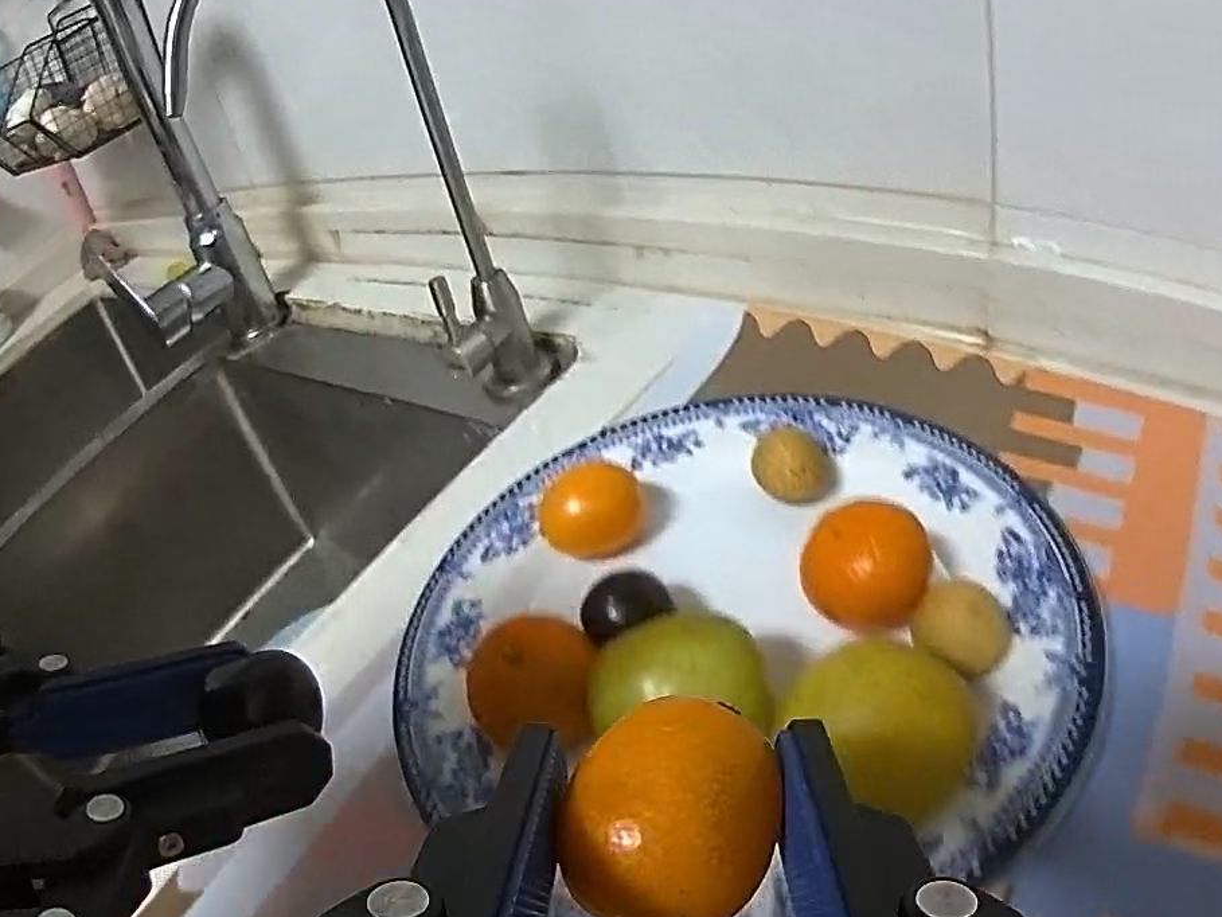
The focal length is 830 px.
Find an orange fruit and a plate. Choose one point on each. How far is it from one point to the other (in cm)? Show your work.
Orange fruit: pixel (667, 826), depth: about 10.1 cm
Plate: pixel (726, 546), depth: about 28.2 cm
Difference in the image plane: about 3.7 cm
Depth difference = 28.2 - 10.1 = 18.1 cm
Total distance = sqrt(difference in the image plane^2 + depth difference^2) = sqrt(3.7^2 + 18.1^2) = 18.5 cm
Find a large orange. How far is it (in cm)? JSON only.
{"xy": [524, 674], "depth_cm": 22.1}
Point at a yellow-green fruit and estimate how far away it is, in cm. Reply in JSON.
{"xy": [898, 715], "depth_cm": 17.7}
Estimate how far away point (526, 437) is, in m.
0.36
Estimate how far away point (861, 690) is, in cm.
18.2
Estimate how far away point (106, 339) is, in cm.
77.5
